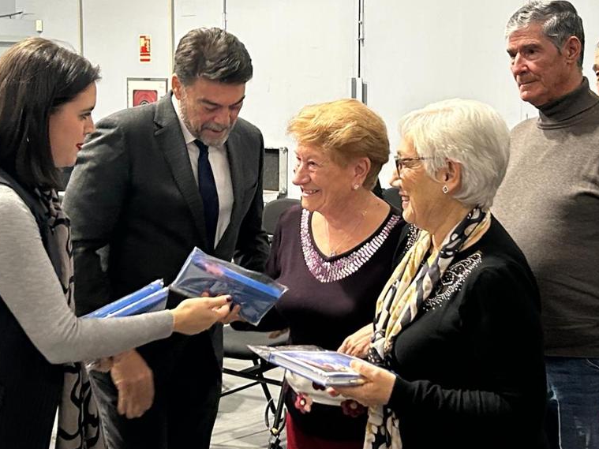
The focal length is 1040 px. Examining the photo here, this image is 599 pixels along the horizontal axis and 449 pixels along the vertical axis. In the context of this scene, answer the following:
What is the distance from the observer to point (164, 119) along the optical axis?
2.63m

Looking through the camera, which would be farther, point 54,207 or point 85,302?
point 85,302

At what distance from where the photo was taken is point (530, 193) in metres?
2.58

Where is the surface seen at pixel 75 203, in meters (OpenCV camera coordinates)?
(-0.54, -0.05, 2.53)

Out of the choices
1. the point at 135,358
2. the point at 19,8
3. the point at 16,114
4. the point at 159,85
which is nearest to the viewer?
the point at 16,114

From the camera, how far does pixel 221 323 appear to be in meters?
2.51

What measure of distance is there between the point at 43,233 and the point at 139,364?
516mm

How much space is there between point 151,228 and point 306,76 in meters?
5.99

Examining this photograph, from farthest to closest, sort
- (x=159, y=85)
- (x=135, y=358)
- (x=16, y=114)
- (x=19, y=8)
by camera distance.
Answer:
(x=19, y=8), (x=159, y=85), (x=135, y=358), (x=16, y=114)

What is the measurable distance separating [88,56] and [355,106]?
8.57 metres

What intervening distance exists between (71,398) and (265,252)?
0.93 m

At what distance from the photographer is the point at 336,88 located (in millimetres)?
8237

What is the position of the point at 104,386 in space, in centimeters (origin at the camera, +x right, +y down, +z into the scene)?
(-49, 41, 263)

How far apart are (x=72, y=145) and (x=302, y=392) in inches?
27.0

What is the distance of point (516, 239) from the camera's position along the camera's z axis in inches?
102

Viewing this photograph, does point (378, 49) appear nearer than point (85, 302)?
No

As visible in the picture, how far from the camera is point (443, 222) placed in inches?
82.4

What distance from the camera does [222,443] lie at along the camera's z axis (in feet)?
16.1

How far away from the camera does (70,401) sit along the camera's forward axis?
225 cm

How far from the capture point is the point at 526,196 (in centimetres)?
259

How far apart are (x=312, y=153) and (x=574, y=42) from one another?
0.73 meters

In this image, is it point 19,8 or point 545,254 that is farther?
point 19,8

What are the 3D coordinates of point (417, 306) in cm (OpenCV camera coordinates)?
(23, 16, 204)
